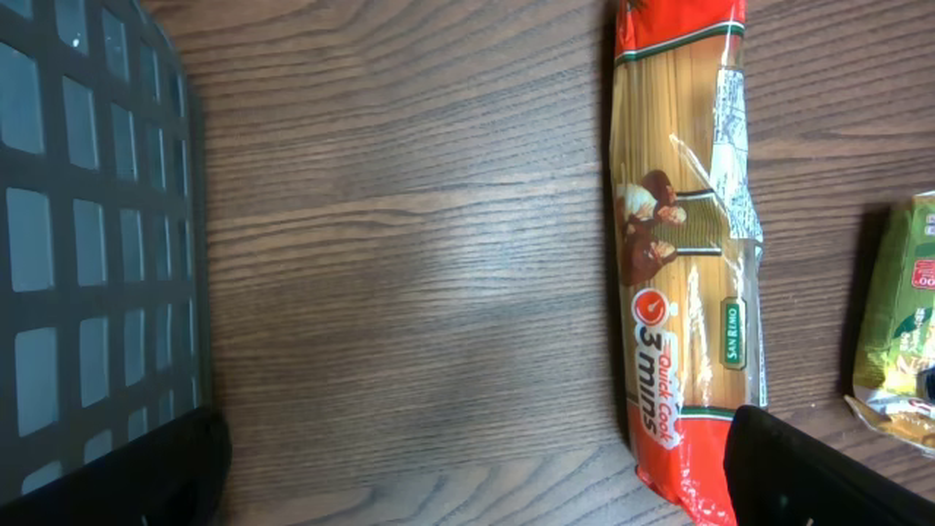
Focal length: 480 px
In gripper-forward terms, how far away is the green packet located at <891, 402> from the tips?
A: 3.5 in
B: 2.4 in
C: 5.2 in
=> C
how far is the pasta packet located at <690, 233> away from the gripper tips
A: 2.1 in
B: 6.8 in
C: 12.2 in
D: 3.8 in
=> B
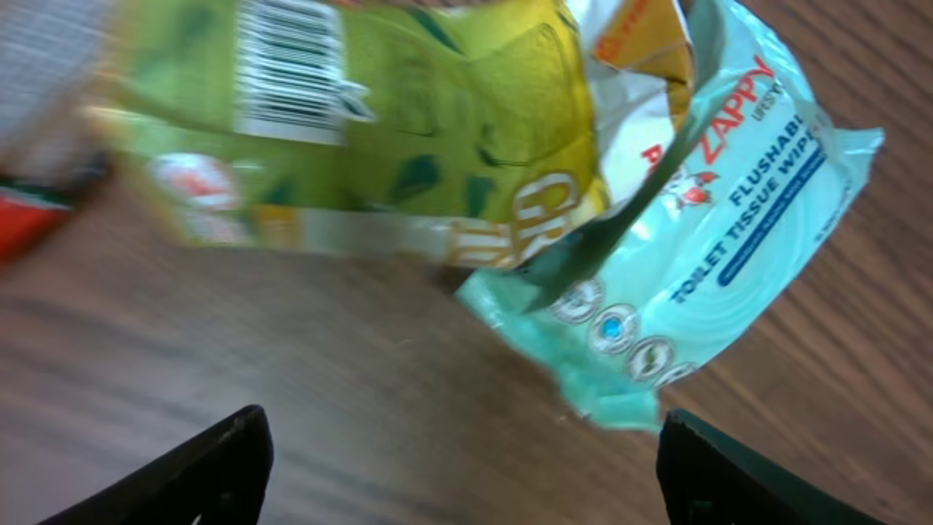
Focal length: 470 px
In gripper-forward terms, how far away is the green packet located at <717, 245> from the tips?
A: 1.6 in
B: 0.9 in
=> A
